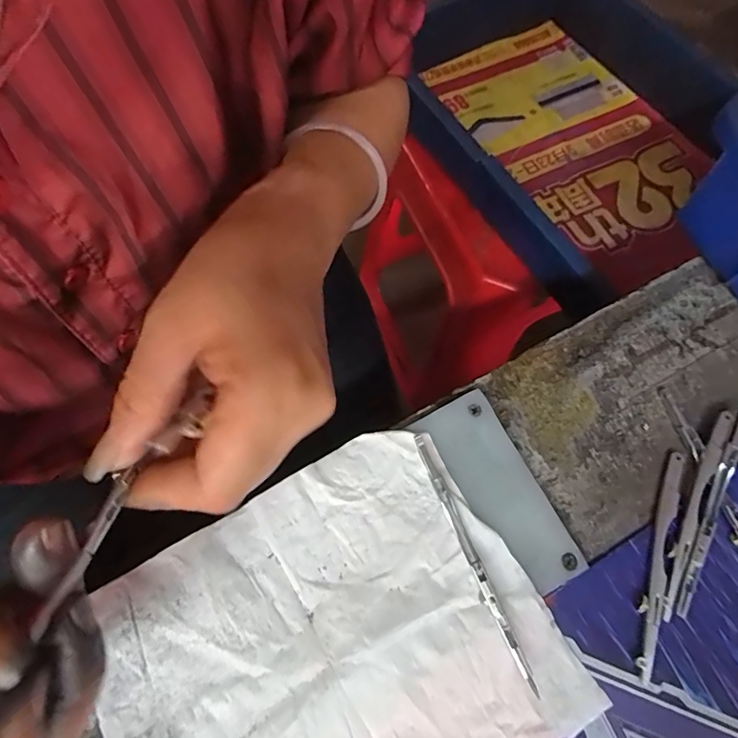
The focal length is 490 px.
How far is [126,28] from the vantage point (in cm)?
17.6

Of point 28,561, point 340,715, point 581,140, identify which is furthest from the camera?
point 581,140

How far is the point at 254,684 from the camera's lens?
0.631 feet

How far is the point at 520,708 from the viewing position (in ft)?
0.645

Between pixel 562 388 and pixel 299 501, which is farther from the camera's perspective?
pixel 562 388

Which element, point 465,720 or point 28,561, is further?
point 465,720

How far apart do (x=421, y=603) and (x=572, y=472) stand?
0.097 m

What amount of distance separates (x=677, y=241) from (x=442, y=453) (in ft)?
1.435

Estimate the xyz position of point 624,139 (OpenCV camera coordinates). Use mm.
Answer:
(283, -255, 542)

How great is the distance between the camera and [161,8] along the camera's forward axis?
0.173 metres

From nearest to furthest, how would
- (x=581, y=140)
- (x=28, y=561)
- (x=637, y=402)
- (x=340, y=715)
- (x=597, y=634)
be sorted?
(x=28, y=561) → (x=340, y=715) → (x=597, y=634) → (x=637, y=402) → (x=581, y=140)

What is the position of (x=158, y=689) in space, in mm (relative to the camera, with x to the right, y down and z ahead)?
(-83, 126, 193)

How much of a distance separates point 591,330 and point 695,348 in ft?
0.183

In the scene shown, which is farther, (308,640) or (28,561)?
(308,640)

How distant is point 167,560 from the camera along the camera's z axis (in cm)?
20.6

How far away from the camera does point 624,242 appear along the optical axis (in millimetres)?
488

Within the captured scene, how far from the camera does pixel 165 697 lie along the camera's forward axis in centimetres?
19.2

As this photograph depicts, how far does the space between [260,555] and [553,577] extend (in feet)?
0.419

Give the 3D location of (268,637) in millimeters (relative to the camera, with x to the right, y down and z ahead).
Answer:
(-41, 109, 199)

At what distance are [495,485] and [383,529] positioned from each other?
56mm

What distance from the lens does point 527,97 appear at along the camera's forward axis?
1.904 feet

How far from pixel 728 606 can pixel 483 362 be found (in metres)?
0.397

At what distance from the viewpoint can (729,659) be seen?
0.209 meters
